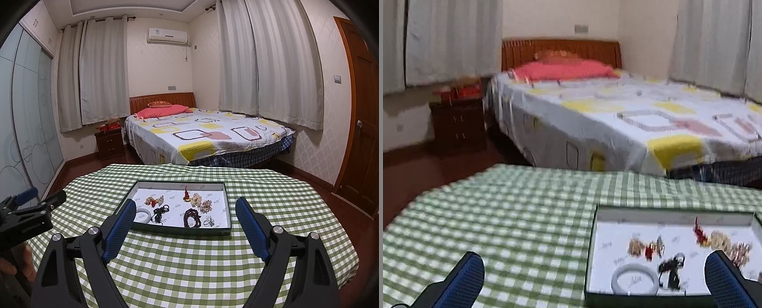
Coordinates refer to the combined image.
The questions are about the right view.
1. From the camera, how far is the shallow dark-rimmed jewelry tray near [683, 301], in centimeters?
28.8 centimeters
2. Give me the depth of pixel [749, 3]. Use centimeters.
142.8 centimeters
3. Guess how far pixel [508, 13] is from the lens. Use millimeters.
2336 millimeters
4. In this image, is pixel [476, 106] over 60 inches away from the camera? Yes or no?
yes
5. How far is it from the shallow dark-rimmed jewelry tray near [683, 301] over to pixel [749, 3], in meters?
2.079 meters
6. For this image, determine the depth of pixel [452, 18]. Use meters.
2.021 meters
